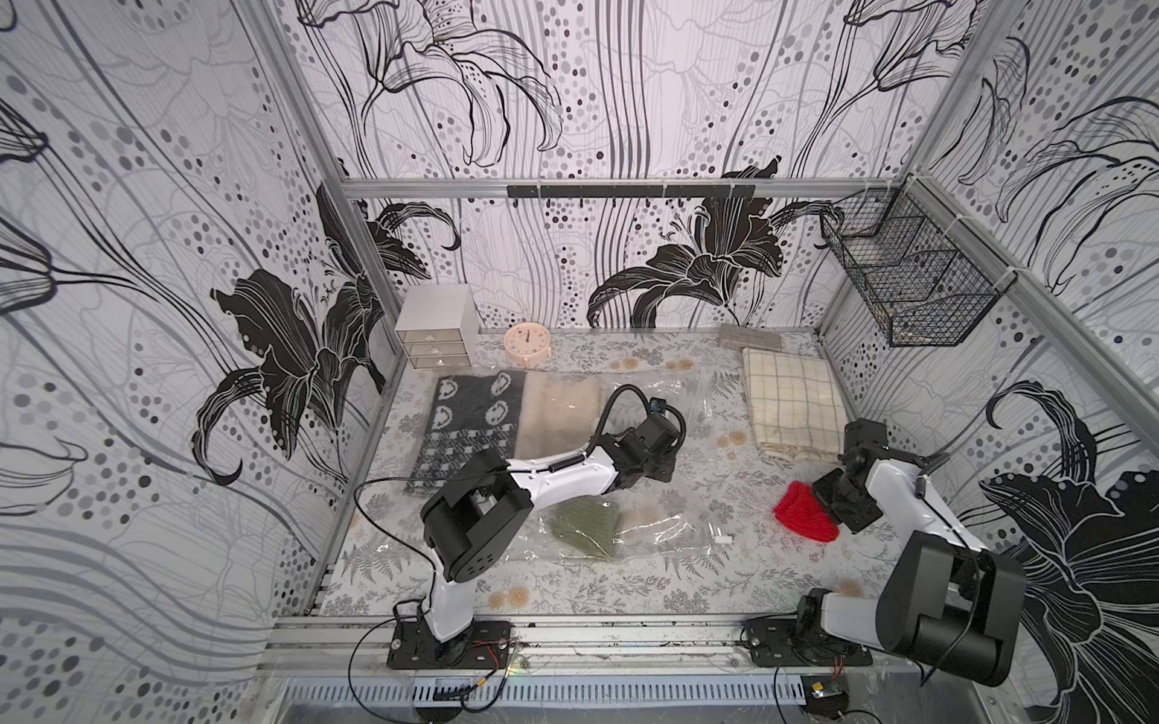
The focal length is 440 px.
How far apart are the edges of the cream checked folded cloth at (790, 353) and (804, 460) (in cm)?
27.2
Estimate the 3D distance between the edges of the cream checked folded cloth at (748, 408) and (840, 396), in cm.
22.7
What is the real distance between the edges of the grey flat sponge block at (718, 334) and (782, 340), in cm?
17.0
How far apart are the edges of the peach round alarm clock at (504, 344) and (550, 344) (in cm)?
12.2
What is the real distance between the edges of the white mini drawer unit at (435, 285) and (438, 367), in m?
0.215
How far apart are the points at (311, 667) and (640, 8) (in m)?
1.221
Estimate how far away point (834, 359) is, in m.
1.229
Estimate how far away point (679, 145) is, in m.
0.893
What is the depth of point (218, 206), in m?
0.645
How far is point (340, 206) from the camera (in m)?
0.948
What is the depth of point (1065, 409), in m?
0.632
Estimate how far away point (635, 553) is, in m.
0.840
